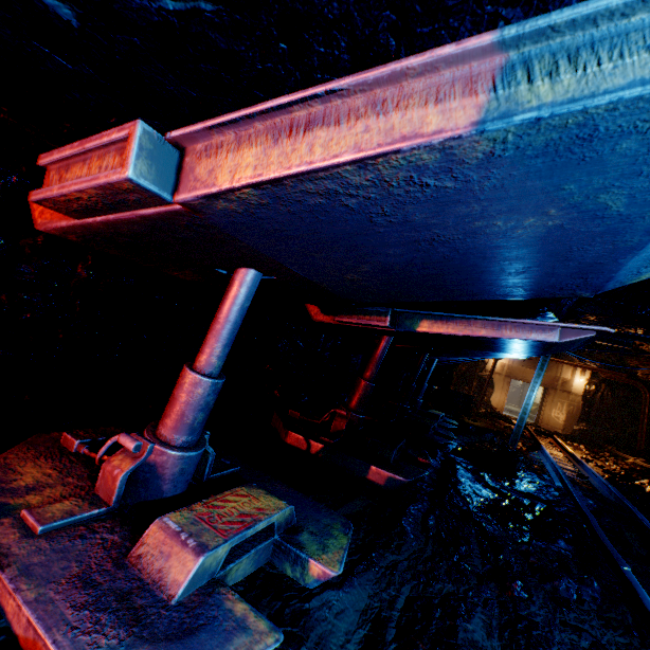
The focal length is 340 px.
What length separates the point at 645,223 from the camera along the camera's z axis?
110 centimetres

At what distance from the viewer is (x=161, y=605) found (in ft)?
4.47

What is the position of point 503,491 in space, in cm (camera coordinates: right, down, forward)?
(256, 238, 483)

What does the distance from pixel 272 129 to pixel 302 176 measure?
20 centimetres

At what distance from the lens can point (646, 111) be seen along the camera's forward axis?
67 cm

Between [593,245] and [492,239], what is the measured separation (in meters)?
0.38

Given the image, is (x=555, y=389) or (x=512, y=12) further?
(x=555, y=389)

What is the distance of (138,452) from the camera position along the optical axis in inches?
77.0

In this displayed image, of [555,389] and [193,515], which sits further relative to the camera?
[555,389]

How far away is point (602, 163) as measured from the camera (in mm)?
833

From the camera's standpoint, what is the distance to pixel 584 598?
2.61 metres

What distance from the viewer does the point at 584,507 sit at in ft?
15.1

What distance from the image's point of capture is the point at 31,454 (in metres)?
2.15

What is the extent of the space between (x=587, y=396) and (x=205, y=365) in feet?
71.9

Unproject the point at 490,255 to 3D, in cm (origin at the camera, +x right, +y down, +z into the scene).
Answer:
(72, -30, 147)

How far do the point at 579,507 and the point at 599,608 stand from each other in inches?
103

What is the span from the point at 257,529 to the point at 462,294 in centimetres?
182

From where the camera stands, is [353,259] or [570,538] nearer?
[353,259]

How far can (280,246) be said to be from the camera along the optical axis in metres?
1.56

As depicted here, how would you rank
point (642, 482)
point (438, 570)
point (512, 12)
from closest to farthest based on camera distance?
1. point (512, 12)
2. point (438, 570)
3. point (642, 482)

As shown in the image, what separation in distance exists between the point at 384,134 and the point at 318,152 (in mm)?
193

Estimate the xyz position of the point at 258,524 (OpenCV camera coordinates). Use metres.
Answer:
(-0.35, 1.07, 1.81)

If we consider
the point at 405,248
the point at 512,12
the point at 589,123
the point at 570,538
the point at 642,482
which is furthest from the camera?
the point at 642,482
